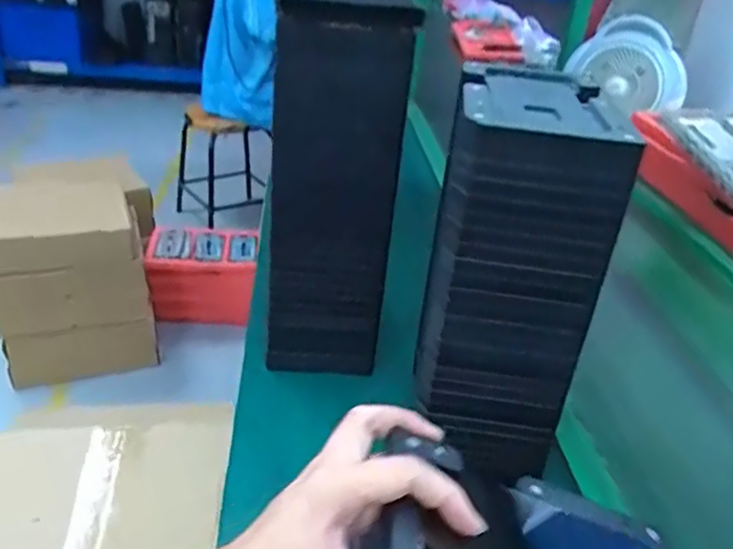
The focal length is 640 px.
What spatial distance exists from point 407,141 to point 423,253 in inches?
5.21

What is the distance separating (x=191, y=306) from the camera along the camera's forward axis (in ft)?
6.761

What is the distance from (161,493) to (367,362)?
361 millimetres

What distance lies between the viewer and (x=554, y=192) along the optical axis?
0.416 meters

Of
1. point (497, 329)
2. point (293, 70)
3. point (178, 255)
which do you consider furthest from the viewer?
point (178, 255)

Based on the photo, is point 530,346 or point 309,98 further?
point 309,98

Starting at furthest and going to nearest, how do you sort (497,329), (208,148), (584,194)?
(208,148), (497,329), (584,194)

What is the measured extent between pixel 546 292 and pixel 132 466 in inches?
23.57

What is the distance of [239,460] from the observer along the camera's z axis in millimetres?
711

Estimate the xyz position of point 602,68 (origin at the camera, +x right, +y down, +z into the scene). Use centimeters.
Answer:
(56.4, -49.3, 153.5)

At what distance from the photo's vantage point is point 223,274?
2014mm

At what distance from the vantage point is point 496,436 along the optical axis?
1.701ft

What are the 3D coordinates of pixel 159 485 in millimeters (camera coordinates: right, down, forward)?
(-268, 274, 833)

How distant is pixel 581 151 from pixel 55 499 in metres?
0.742

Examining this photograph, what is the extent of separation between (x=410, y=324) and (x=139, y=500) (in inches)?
17.35

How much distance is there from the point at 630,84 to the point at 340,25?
3.920 feet

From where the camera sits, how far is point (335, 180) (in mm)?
602

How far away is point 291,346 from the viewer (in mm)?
651

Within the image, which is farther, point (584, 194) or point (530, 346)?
point (530, 346)

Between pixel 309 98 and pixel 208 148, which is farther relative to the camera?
pixel 208 148

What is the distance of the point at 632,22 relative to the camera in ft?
4.849

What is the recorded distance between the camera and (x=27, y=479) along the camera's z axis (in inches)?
31.10

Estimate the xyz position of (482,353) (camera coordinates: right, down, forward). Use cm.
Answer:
(8.7, 6.0, 48.5)
